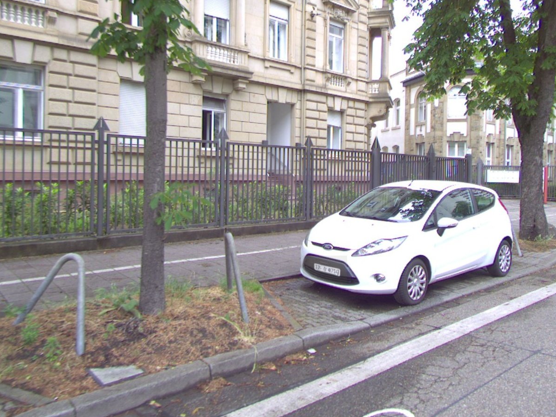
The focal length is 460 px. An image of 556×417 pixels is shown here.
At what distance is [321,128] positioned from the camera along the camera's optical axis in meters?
19.7

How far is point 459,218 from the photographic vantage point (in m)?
6.30

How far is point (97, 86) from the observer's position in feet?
44.0

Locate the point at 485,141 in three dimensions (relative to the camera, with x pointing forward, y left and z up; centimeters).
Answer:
(2988, -1347, 422)

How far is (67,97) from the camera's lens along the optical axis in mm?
12854

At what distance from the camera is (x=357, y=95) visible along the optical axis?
20.8 m

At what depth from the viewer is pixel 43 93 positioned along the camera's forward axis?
1263 cm

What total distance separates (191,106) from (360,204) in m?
10.1

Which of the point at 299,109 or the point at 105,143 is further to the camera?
the point at 299,109

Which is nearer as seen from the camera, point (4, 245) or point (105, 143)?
point (4, 245)

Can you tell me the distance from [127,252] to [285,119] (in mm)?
12790

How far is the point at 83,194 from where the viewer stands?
7.91 m

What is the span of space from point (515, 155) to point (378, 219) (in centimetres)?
3151

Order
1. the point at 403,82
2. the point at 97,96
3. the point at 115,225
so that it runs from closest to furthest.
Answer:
the point at 115,225, the point at 97,96, the point at 403,82

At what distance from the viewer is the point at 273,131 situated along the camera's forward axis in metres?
20.1

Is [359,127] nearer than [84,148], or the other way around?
[84,148]

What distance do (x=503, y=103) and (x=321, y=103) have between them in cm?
995

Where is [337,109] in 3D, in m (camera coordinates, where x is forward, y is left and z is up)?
(20.51, -2.66, 4.26)

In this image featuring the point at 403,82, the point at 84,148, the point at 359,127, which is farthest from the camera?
the point at 403,82

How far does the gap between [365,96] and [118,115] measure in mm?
11676

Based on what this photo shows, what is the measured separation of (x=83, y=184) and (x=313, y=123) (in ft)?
41.7

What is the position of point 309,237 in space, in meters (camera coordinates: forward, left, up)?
(6.26, -0.42, -0.36)

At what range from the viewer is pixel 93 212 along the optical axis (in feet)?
26.2
